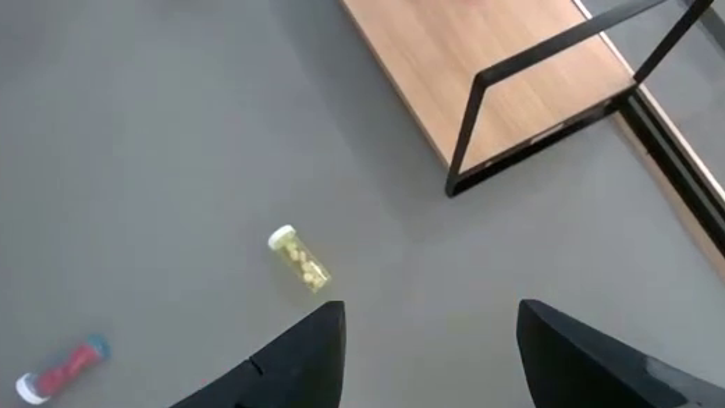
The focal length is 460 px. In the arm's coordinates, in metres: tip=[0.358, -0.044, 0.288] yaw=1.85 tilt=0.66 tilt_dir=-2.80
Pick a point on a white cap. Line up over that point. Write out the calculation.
White cap: pixel (285, 230)
Spot straight below the gripper: (427, 371)
Offset right in the image ~ -0.123 m
Offset up in the image ~ 0.119 m
Image right, in the arm's axes = (cos(yaw), sin(yaw)) = (cos(1.85), sin(1.85)) = (-0.276, 0.961)
Image up, in the arm's axes = (-sin(yaw), cos(yaw)) = (-0.961, -0.276)
Move = offset right * image right + offset up * image up = -0.123 * (-0.276, 0.961) + 0.119 * (-0.961, -0.276) = (-0.080, -0.151) m
New position = tip + move = (0.358, -0.044) + (-0.080, -0.151) = (0.278, -0.195) m
Distance to move = sqrt((-0.080)**2 + (-0.151)**2) = 0.171 m
Lined up before moving (within 0.02 m)? 0.171 >= 0.02, so no
